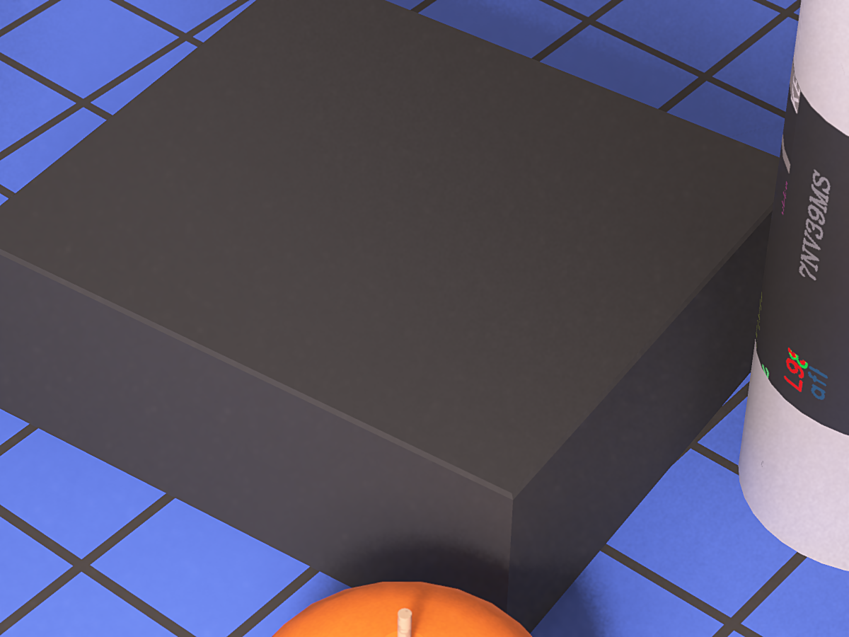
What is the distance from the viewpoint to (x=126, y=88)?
0.715 m

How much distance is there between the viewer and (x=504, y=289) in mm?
578

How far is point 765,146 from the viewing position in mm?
701

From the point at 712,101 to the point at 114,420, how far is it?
20.6 centimetres

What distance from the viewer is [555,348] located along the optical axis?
564 millimetres

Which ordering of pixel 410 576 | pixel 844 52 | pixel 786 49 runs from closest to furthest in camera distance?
1. pixel 844 52
2. pixel 410 576
3. pixel 786 49

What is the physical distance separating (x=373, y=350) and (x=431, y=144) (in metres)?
0.072

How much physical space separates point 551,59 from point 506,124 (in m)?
0.111

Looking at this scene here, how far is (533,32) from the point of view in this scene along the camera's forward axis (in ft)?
2.419

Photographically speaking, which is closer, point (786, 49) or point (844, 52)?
point (844, 52)

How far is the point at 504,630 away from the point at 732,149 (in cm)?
16.4

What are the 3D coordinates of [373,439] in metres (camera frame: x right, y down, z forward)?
(-0.011, 0.025, 0.546)

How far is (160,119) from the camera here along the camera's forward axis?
621 mm

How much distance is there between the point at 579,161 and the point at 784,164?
0.254 feet

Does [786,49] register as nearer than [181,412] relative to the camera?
No

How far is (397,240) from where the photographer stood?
59.0 centimetres

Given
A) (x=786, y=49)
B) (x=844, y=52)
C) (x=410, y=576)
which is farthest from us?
(x=786, y=49)

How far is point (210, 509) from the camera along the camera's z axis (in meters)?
0.595

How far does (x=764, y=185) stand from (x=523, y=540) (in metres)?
0.112

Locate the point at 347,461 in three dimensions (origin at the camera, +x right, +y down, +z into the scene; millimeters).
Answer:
(-16, 30, 556)

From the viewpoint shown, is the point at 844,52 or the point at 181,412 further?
the point at 181,412

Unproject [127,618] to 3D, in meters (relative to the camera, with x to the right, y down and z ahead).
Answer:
(-0.064, 0.065, 0.574)

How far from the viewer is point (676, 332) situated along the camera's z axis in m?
0.577
